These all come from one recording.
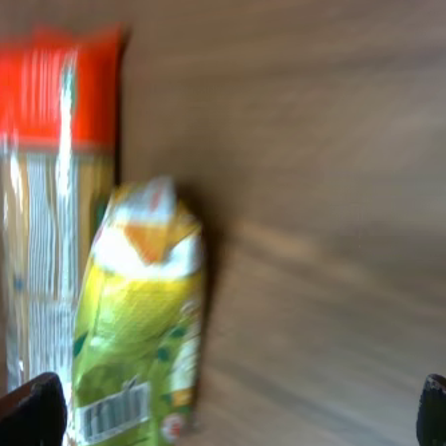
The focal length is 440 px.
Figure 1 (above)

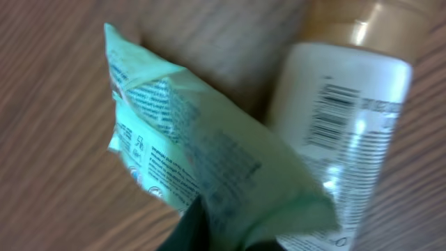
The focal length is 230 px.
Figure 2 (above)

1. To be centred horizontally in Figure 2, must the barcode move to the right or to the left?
left
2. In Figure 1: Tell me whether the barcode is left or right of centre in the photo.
left
